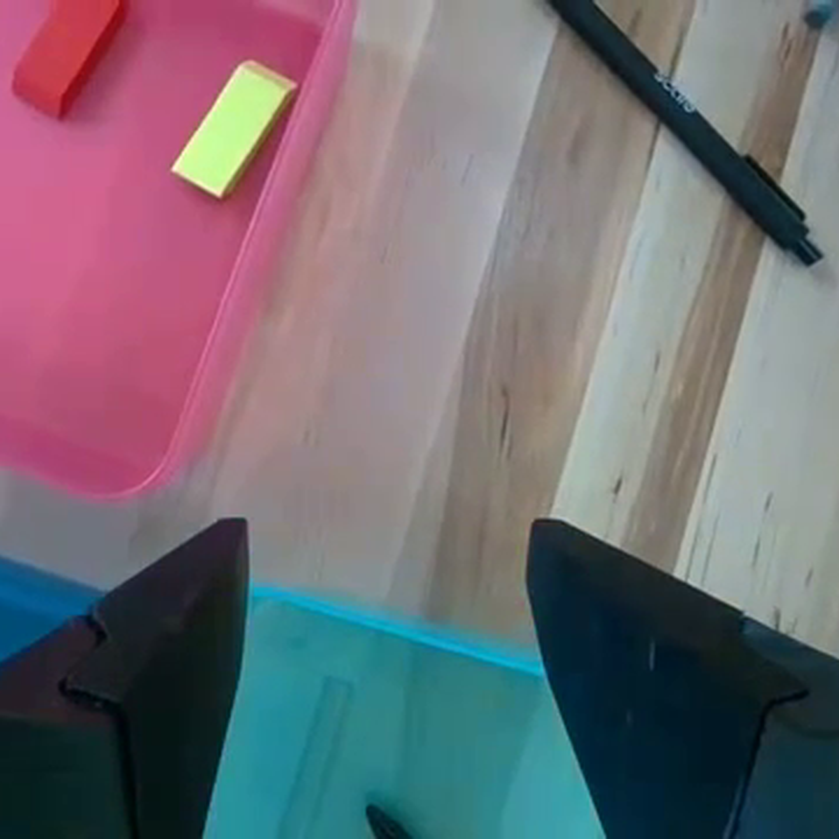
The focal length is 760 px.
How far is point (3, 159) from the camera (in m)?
0.270
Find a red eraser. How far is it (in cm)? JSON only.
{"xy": [57, 45], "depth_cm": 26.4}
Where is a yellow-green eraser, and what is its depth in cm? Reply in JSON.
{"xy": [252, 101], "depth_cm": 26.0}
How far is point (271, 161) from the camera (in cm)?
26.5
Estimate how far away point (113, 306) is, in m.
0.264
